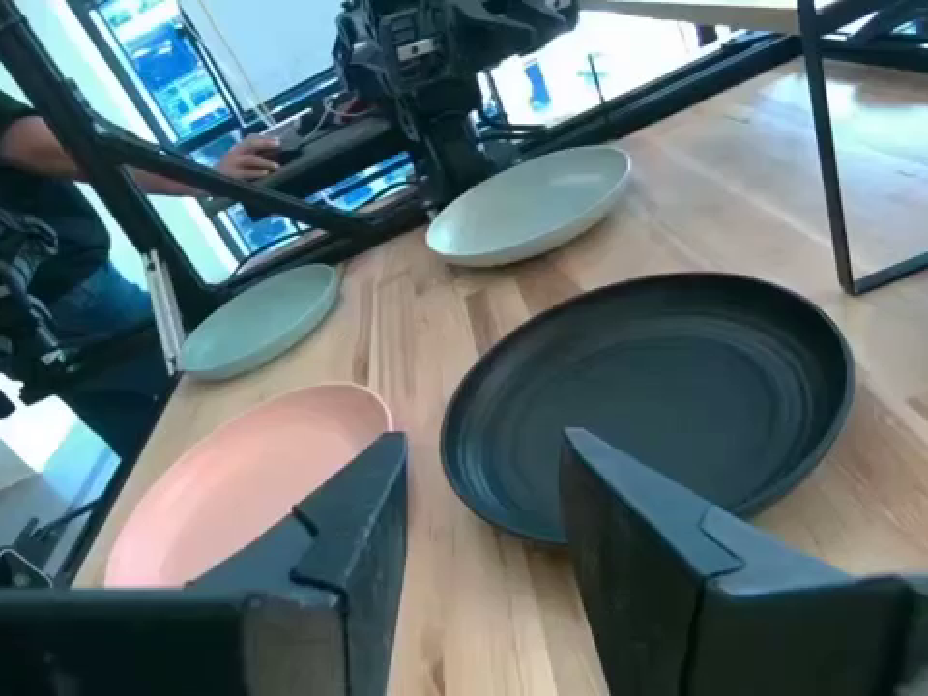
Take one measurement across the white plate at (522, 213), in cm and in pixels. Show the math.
True size ≈ 18.9 cm
Edge pixels: (433, 251), (628, 167)
Size in the image = √((628 − 433)² + (251 − 167)²) = 212 px
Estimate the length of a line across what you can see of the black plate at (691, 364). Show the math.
True size ≈ 19.4 cm
Edge pixels: (441, 435), (854, 372)
Size in the image = √((854 − 441)² + (435 − 372)²) = 418 px
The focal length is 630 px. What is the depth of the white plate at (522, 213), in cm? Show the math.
Depth = focal length × true size ÷ size in the image = 630 × 18.9 ÷ 212 = 56.2 cm
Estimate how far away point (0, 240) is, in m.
0.78
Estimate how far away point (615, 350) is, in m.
0.37
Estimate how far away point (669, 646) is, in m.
0.07
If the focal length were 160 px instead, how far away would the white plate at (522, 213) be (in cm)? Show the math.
Depth = focal length × true size ÷ size in the image = 160 × 18.9 ÷ 212 = 14.3 cm
